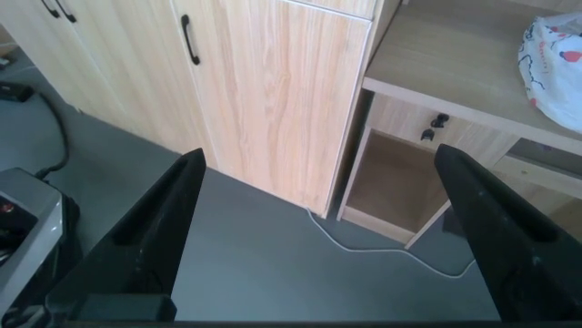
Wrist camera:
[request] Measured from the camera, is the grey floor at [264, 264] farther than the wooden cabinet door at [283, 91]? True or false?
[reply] true
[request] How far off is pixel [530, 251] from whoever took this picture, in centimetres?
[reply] 7.6 centimetres
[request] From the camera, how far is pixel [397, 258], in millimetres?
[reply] 1051 millimetres
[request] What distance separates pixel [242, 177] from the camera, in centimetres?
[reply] 107.0 centimetres
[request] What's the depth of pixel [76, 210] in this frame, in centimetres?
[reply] 105.9 centimetres
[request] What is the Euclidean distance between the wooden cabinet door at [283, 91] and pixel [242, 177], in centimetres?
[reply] 46.1 centimetres
